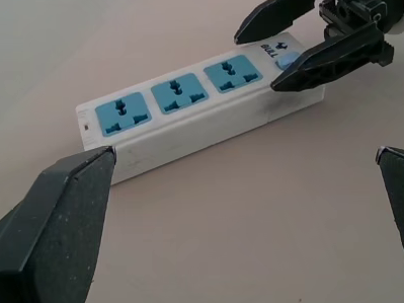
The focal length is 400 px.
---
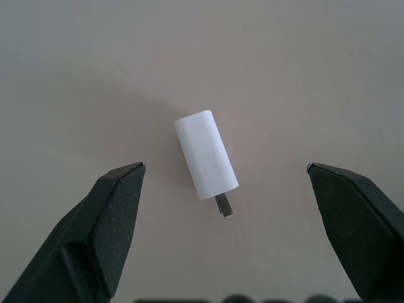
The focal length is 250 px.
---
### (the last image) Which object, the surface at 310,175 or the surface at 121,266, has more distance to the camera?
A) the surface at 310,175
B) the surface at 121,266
A

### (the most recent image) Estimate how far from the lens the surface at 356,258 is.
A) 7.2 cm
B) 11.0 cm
A

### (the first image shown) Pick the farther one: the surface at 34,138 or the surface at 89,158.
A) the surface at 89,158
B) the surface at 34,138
B

